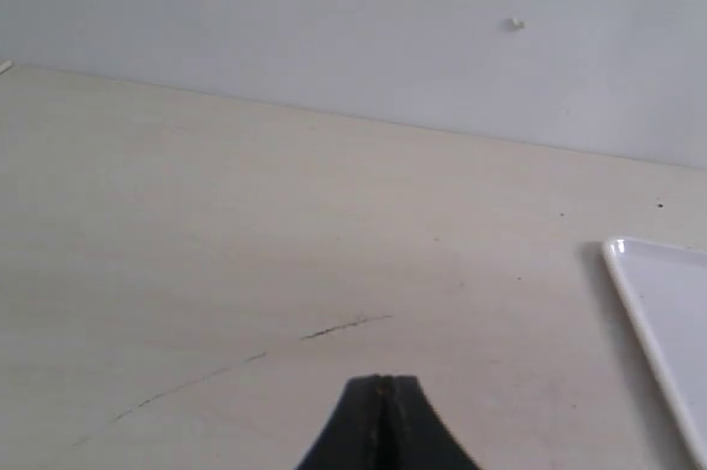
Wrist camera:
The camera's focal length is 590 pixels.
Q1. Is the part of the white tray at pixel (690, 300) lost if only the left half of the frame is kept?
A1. yes

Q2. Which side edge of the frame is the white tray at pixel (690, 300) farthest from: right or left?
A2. left

